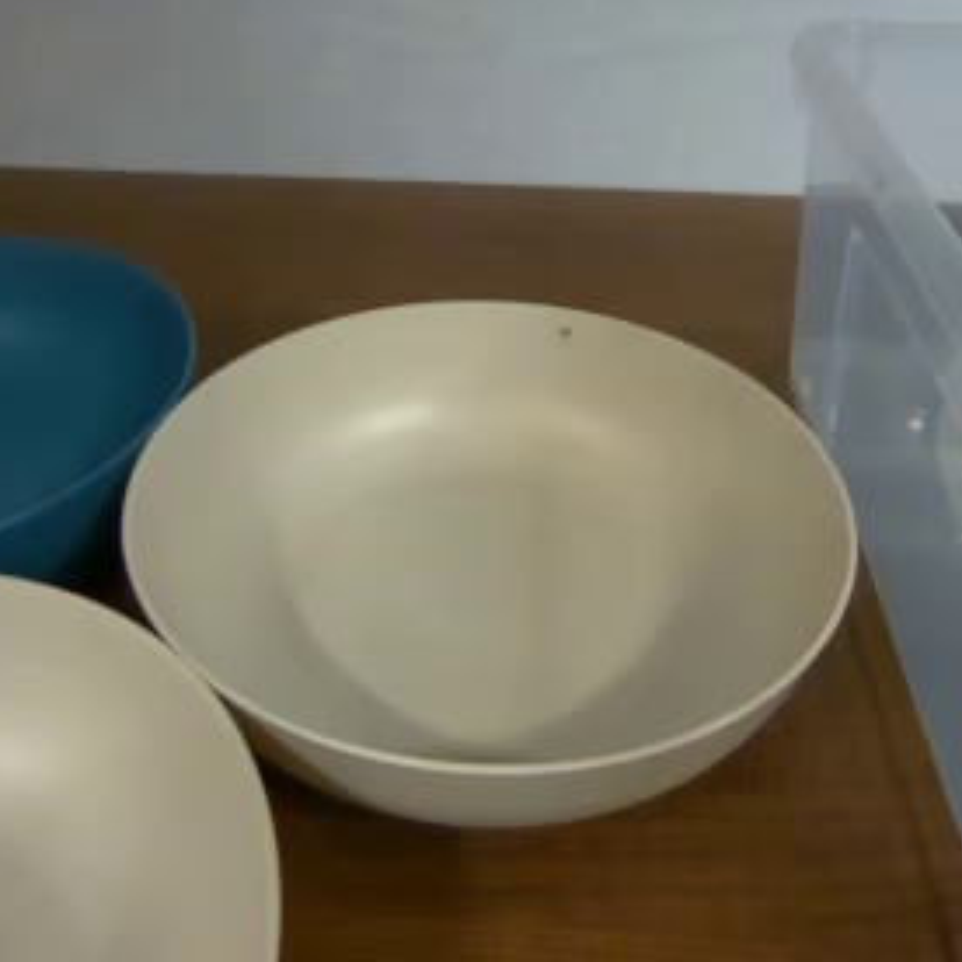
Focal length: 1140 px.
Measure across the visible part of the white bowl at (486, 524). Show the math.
Actual size ~ 18.4 cm
Edge pixels: (130, 564), (855, 564)
Size in pixels = 855 - 130 = 725 px
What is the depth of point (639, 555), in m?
0.358
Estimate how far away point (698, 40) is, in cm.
58.0
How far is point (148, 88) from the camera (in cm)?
61.3
